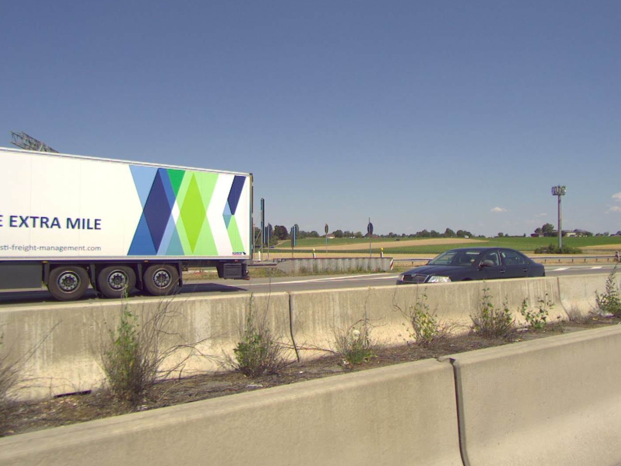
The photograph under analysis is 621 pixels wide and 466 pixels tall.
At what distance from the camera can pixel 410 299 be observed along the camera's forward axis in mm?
6477

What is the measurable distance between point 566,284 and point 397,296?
4559 millimetres

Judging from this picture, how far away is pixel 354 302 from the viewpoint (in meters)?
5.96

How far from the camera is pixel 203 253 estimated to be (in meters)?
14.1

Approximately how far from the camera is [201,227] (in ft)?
46.0

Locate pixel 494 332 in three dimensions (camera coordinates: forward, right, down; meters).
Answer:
(6.59, 2.73, 1.43)

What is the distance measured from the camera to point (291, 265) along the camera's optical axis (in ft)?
80.4

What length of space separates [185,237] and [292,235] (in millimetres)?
22242

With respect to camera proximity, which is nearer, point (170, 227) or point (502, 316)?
point (502, 316)

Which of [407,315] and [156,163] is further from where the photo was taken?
[156,163]

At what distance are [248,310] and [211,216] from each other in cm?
984

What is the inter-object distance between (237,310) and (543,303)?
6120mm

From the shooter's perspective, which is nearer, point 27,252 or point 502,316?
point 502,316

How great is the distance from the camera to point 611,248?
4993 cm

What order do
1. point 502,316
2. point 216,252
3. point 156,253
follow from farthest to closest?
point 216,252 > point 156,253 > point 502,316

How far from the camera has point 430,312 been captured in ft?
20.1

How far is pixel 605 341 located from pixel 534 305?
16.8 ft

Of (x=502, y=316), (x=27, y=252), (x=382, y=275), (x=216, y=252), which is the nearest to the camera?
(x=502, y=316)

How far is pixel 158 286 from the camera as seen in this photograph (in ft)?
50.5

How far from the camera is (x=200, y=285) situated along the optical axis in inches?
620

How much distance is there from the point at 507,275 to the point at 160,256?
9766 mm

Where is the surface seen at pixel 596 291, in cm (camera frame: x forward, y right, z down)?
(937, 596, 117)

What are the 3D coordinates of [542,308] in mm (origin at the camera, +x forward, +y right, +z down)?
(7813, 4053, 1264)
